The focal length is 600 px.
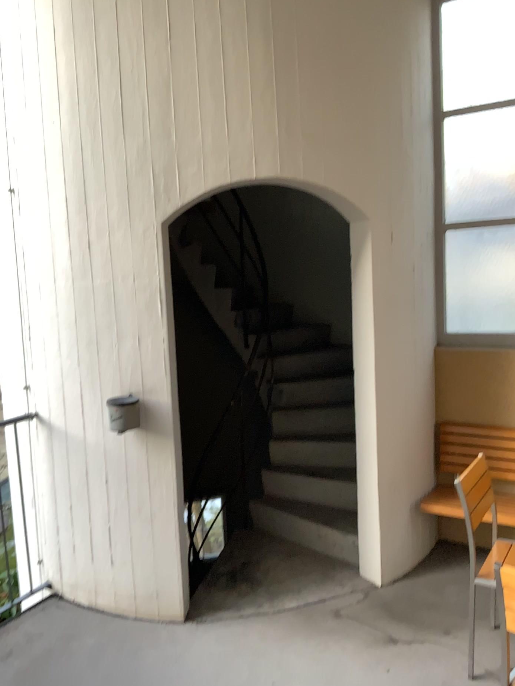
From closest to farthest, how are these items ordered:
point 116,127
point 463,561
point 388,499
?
1. point 116,127
2. point 388,499
3. point 463,561

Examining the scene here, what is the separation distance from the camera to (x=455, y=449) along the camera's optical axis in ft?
12.2

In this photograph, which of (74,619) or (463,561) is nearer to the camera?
(74,619)

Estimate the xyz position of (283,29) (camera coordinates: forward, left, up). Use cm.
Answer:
(281, -12, 148)

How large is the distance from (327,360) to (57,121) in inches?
106

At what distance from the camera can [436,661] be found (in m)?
2.61

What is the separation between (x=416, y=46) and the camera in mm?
3433

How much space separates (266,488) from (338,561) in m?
0.81

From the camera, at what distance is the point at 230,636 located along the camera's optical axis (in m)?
2.84

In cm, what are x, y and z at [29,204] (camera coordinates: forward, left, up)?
(315, 121, 73)

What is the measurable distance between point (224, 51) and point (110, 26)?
0.55 m

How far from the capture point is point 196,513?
3.29 m

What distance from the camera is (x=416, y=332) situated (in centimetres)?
362

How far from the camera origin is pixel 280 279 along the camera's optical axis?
4.69m

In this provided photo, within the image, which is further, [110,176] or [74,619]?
[74,619]

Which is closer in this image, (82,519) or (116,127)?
(116,127)

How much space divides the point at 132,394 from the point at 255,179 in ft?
3.94

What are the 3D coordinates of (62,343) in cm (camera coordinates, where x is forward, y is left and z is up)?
(308, 101, -1)

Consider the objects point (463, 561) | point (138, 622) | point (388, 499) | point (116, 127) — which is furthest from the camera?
point (463, 561)

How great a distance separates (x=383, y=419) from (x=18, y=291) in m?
2.13

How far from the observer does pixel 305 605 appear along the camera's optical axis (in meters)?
3.09

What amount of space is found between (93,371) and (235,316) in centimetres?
176

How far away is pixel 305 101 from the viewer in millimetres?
2870
